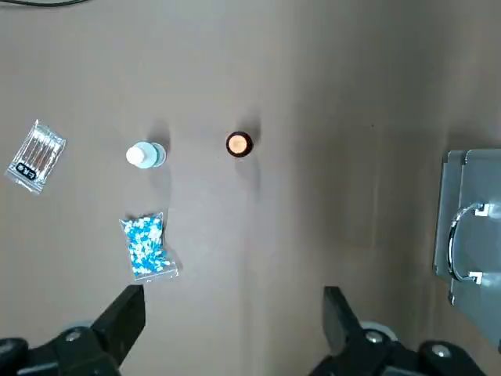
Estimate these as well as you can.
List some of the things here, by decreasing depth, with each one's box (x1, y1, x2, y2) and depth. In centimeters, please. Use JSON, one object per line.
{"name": "blue white capsule bag", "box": [120, 212, 178, 282], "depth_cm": 61.9}
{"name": "silver foil packet", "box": [5, 120, 66, 194], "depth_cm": 60.2}
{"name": "white capped bottle", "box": [126, 141, 166, 169], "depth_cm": 51.0}
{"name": "gray metal box", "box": [434, 150, 501, 347], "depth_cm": 43.7}

